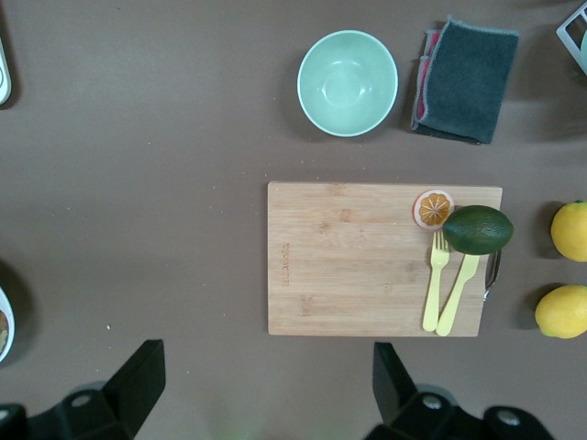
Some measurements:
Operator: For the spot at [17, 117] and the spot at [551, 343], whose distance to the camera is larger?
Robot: spot at [551, 343]
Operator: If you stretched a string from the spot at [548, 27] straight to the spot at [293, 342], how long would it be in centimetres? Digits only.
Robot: 56.6
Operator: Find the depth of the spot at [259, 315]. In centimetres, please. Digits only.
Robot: 56.0
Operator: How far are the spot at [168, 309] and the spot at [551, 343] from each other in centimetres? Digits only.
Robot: 61.8
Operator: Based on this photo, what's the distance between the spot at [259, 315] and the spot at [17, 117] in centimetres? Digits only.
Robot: 44.4
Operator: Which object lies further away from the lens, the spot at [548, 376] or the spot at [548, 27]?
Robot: spot at [548, 376]
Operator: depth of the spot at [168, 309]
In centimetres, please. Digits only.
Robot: 55.8
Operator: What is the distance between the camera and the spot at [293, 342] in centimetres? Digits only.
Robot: 57.2
